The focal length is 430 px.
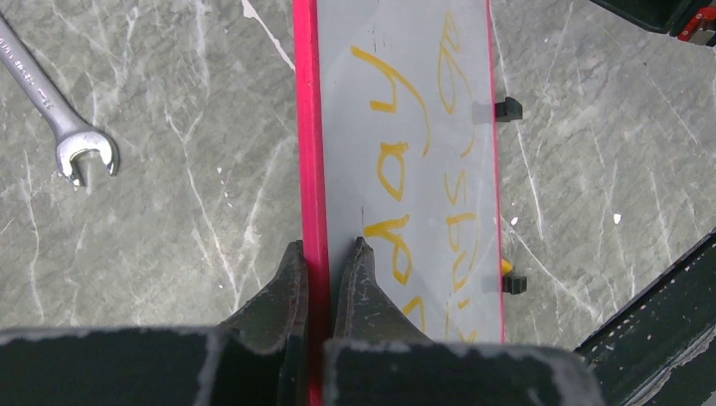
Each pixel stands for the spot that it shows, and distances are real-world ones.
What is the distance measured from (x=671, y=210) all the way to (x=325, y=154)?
432 millimetres

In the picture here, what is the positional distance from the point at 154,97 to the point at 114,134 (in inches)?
1.71

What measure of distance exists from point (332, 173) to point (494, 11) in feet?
1.104

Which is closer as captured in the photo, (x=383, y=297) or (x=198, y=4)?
(x=383, y=297)

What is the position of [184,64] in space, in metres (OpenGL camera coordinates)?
(-0.142, 0.113, -0.347)

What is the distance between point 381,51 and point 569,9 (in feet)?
1.080

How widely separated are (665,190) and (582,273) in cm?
12.1

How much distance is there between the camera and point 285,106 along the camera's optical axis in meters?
0.360

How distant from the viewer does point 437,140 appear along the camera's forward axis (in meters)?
0.223

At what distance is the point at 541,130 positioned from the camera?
0.399 meters

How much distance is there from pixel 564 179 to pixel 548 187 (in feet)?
0.060

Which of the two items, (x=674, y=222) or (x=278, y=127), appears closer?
(x=278, y=127)

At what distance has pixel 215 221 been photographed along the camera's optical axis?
1.147 feet

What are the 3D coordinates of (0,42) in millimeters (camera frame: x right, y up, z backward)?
(-273, 123, -321)

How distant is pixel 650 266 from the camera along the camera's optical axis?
0.416 meters

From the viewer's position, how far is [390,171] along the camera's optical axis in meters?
0.169

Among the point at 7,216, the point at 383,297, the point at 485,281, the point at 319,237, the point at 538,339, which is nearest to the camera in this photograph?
the point at 383,297

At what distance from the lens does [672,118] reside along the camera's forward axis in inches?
16.63

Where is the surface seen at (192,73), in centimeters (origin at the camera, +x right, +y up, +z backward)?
(-13.5, 10.6, -34.8)

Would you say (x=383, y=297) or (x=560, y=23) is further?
(x=560, y=23)

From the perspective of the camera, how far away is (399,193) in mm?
176

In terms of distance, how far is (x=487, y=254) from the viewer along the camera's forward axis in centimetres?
30.9

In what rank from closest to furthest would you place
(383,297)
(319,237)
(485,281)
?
(383,297) < (319,237) < (485,281)
